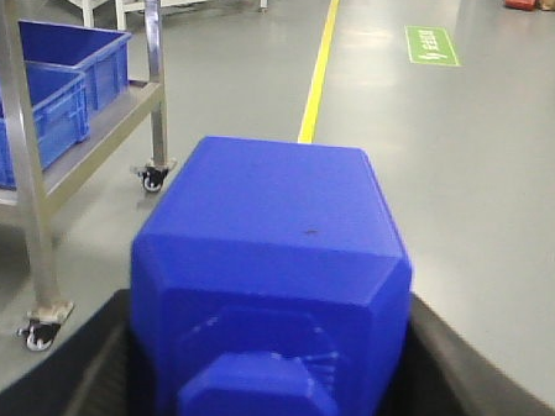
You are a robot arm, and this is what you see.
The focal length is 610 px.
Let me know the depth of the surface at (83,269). It's roughly 1696 mm from the lens.
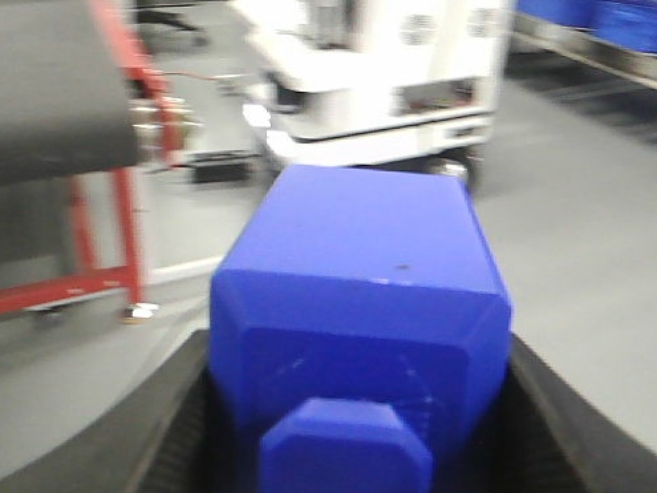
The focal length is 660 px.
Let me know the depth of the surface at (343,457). It's roughly 91 mm from the lens.
